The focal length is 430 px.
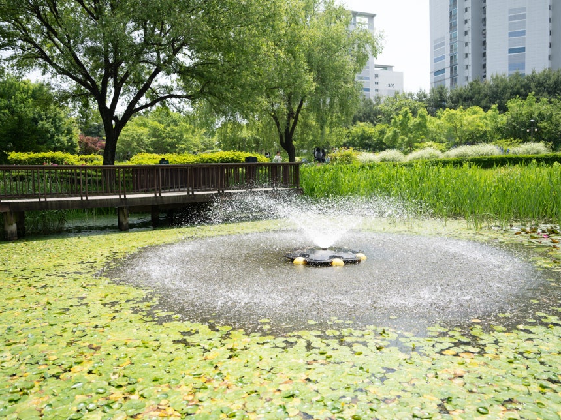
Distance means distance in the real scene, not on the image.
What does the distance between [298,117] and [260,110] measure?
828 centimetres

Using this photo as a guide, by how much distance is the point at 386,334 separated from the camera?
3836mm

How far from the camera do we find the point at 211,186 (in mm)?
12914

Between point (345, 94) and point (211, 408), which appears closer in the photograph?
point (211, 408)

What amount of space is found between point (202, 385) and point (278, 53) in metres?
16.8

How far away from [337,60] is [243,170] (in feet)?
45.2

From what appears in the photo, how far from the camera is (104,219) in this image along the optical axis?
13966mm

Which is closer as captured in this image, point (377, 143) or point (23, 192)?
point (23, 192)

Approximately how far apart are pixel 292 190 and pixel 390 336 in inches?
412

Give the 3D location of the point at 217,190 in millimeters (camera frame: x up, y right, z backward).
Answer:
(597, -1878, -13023)

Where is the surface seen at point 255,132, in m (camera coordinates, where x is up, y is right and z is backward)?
(5.04, -1.60, -28.08)

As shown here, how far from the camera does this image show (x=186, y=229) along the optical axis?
10.9 m

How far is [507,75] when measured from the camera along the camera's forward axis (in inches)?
2908

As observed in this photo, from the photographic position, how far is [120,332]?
4.03m

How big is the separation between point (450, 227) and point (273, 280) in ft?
18.0

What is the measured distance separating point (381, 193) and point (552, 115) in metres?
36.5

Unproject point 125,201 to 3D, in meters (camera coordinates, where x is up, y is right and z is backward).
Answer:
(0.21, -3.94, -11.04)

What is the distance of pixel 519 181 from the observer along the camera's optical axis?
9660 mm

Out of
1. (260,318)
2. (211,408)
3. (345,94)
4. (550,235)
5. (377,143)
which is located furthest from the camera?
(377,143)

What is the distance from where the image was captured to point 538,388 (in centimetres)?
283

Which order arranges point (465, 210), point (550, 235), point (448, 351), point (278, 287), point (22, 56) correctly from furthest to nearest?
1. point (22, 56)
2. point (465, 210)
3. point (550, 235)
4. point (278, 287)
5. point (448, 351)

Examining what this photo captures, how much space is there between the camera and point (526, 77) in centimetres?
5573

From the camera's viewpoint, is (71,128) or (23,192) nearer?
(23,192)
